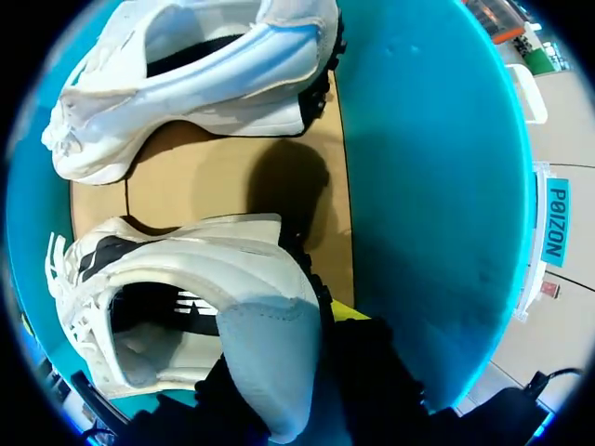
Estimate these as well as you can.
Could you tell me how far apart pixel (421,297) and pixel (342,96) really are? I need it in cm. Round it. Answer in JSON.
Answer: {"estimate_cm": 15}
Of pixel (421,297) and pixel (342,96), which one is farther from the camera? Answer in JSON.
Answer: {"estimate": "pixel (342,96)"}
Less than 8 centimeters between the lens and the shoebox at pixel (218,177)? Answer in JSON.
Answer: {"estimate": false}
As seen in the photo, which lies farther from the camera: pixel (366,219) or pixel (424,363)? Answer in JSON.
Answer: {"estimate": "pixel (366,219)"}
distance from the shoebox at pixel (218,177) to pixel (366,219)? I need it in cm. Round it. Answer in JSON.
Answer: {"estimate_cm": 12}
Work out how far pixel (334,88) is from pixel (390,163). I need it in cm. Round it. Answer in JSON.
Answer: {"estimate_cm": 10}
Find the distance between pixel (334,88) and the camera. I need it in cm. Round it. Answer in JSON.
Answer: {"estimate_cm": 14}
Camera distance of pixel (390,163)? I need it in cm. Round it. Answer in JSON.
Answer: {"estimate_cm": 9}
